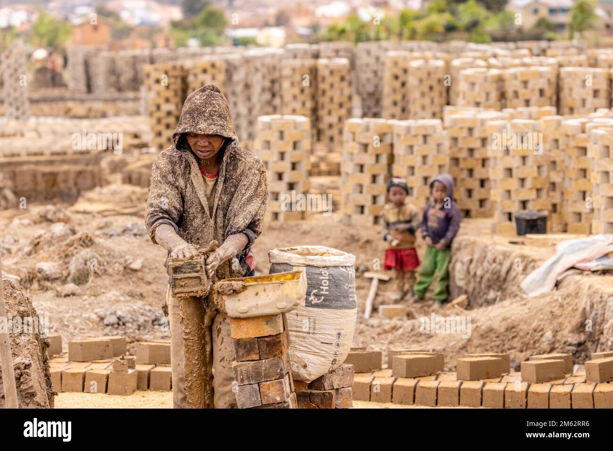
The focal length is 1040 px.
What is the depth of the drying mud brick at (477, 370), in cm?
841.4
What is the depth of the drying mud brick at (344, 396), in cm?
652.0
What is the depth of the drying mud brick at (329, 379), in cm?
647.7
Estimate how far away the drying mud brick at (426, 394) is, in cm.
821.9
